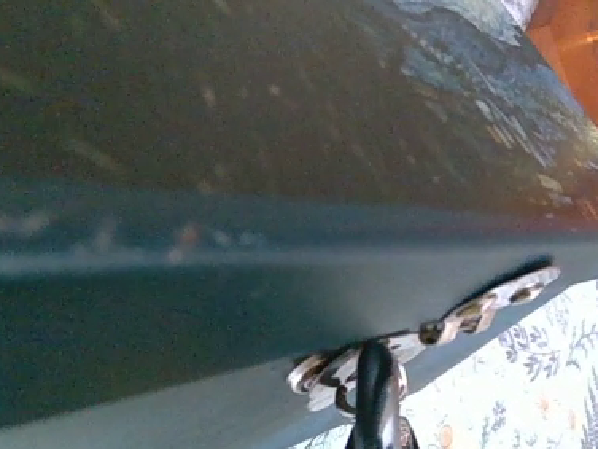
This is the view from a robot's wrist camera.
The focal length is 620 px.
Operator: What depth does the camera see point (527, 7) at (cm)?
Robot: 45.9
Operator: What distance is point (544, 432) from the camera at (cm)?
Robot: 38.1
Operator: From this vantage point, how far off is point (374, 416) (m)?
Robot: 0.070
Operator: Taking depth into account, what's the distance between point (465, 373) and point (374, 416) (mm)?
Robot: 256
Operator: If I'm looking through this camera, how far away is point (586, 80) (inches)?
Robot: 19.6
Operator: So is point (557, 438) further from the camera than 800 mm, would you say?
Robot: No
